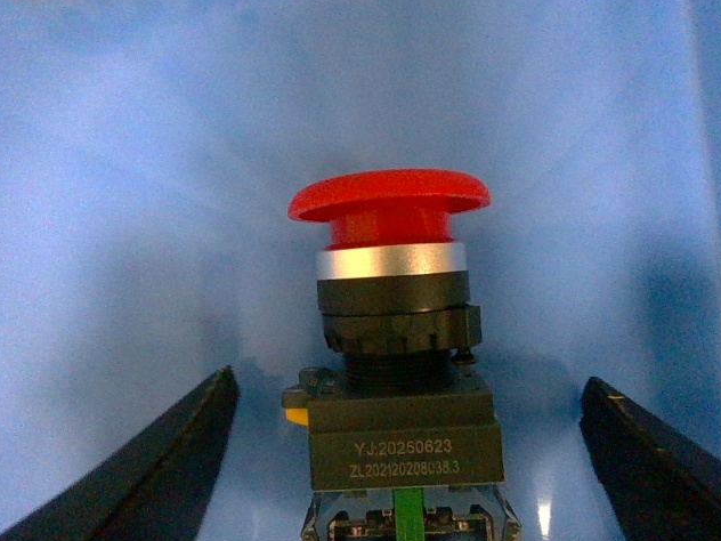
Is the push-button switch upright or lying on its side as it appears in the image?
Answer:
It appears upright.
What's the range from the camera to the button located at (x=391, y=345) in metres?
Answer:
Depth: 0.076 m.
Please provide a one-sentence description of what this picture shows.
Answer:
A push-button switch with a red mushroom-shaped head, a silver ring and a black body stands against a blue background, with dark, blurred gripper fingers on either side.
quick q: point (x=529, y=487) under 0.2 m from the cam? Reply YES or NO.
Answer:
YES.
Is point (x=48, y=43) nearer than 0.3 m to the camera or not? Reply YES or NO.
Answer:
YES.
